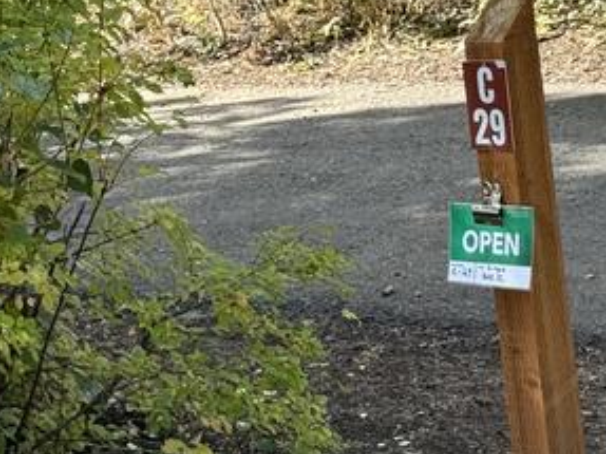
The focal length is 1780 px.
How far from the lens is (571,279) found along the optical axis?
650cm

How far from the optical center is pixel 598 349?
5.68m

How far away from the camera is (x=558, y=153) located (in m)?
8.60

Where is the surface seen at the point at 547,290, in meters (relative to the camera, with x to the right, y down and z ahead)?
(0.52, 0.14, 3.80)

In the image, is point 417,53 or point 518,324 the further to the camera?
point 417,53

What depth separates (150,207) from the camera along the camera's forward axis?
14.0ft

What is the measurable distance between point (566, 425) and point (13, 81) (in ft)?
4.57

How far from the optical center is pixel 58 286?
408cm

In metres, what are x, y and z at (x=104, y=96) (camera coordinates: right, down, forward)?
(-0.43, -0.28, 3.88)

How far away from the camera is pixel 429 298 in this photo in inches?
255

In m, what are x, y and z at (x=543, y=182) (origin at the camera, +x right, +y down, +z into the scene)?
(0.51, -0.09, 3.79)

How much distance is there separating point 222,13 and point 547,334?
10440 millimetres

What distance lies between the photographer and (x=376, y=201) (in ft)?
26.6

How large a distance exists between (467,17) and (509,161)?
9065 millimetres

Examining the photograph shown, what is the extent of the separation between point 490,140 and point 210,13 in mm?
10194

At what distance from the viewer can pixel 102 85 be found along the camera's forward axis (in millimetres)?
3875

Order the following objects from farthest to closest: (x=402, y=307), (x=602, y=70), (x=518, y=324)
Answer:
(x=602, y=70)
(x=402, y=307)
(x=518, y=324)

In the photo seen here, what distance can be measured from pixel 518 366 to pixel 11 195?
3.78ft

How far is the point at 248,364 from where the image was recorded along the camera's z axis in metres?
5.14

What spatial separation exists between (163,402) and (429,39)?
338 inches

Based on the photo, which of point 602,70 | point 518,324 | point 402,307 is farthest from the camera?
point 602,70

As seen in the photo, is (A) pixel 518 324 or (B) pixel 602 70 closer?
(A) pixel 518 324

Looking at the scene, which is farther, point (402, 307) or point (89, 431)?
point (402, 307)
